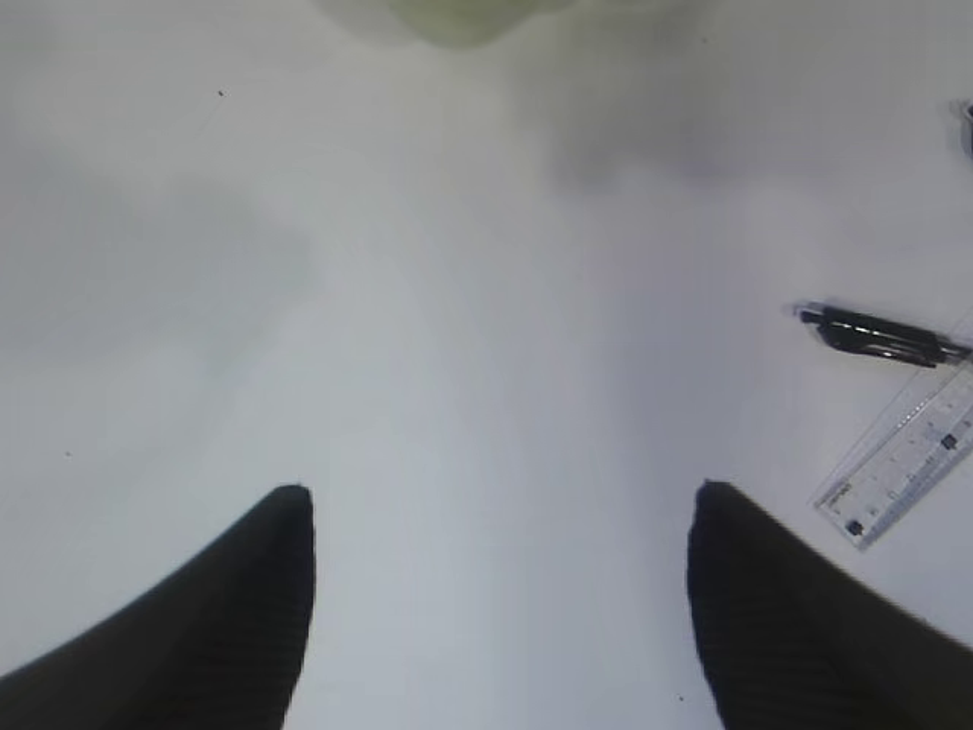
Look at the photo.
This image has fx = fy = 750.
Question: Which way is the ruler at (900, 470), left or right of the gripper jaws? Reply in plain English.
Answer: The lateral correction needed for the ruler at (900, 470) is to the right.

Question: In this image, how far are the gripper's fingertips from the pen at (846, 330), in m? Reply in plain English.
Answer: The pen at (846, 330) is located 0.229 m from the end effector's fingertips.

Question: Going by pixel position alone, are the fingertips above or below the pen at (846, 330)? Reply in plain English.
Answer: The fingertips appear below the pen at (846, 330) in the shot.

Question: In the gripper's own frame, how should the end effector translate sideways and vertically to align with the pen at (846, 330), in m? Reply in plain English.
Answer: In the gripper's frame, pointing the fingers straight at the pen at (846, 330) calls for a shift of 0.139 m right and 0.031 m down.

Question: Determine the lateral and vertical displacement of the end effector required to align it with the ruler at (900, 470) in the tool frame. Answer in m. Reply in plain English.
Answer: Aligning the claw with the ruler at (900, 470) in gripper coordinates takes 0.164 m right and 0.086 m down.

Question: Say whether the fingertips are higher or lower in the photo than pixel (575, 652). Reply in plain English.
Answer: In the photo, the fingertips appear higher than pixel (575, 652).

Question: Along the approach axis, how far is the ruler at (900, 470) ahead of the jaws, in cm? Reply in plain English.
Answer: In the gripper's forward direction, the gap from the tips to the ruler at (900, 470) measures 16.6 cm.

